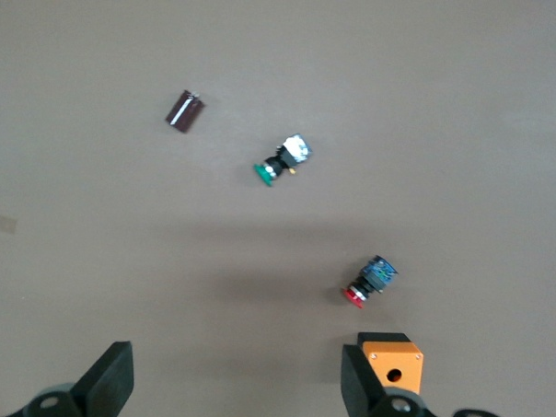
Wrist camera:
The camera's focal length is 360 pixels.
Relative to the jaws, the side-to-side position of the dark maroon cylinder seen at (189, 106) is 3.4 in to the left.
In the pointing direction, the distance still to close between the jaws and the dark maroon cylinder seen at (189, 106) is 13.5 in.
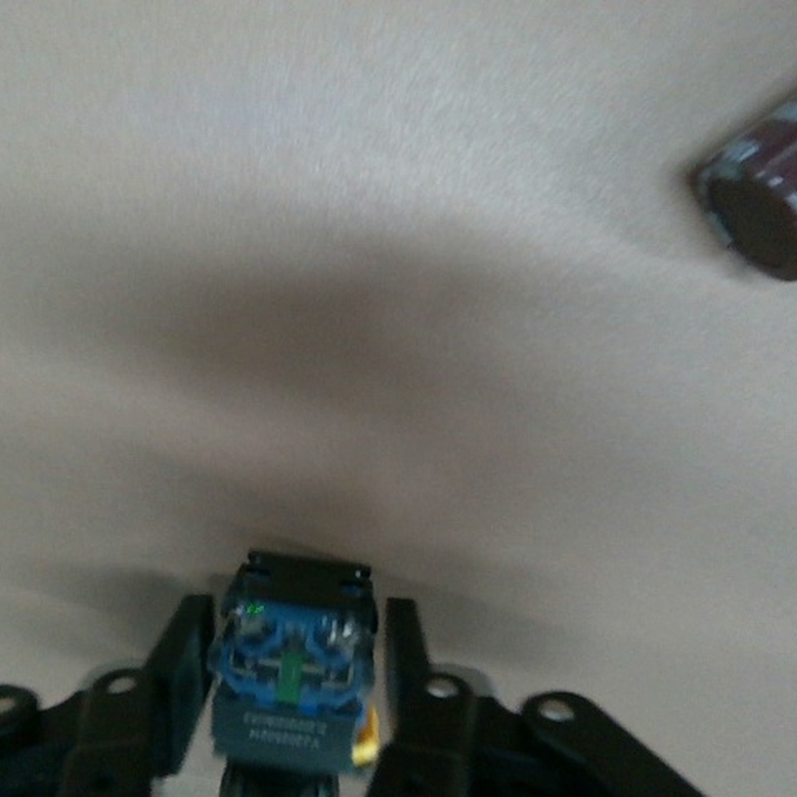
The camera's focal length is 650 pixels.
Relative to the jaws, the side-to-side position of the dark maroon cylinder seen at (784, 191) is 3.5 in to the right.
